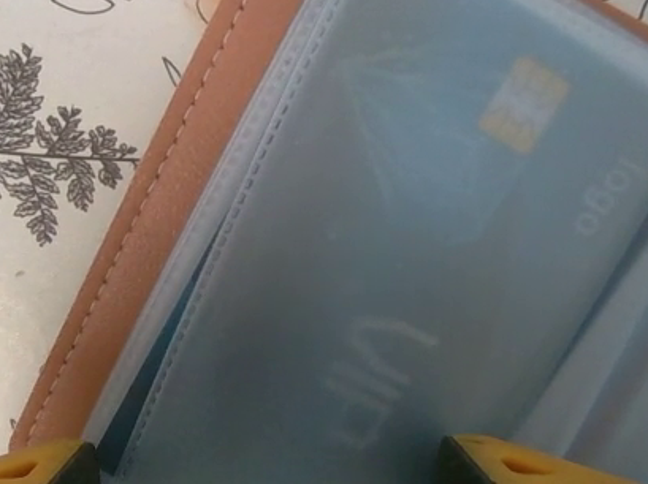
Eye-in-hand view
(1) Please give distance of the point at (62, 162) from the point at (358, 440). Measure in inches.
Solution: 2.5
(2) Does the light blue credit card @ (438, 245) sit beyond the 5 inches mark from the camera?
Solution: Nope
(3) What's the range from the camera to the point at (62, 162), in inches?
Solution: 3.7
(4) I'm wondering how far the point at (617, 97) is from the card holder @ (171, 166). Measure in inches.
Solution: 2.7
